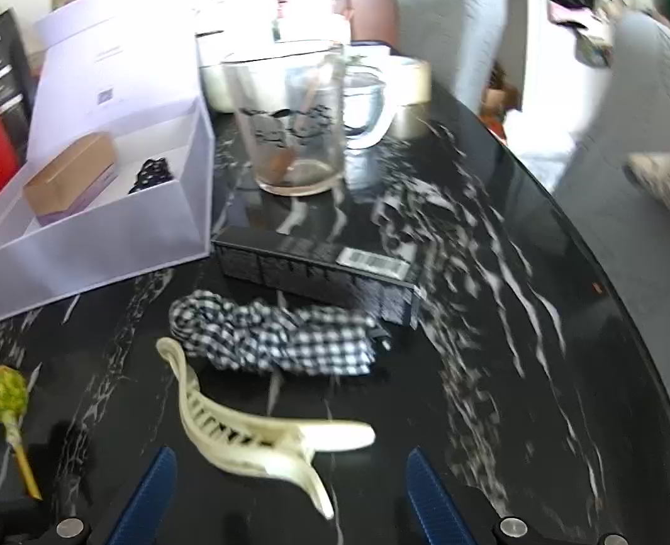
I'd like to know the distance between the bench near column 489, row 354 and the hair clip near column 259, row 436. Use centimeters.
11.3

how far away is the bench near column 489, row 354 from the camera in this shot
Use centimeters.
17.3

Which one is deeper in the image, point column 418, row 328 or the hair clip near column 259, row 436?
point column 418, row 328

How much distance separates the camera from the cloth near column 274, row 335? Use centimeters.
16.2

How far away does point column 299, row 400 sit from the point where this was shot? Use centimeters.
16.1

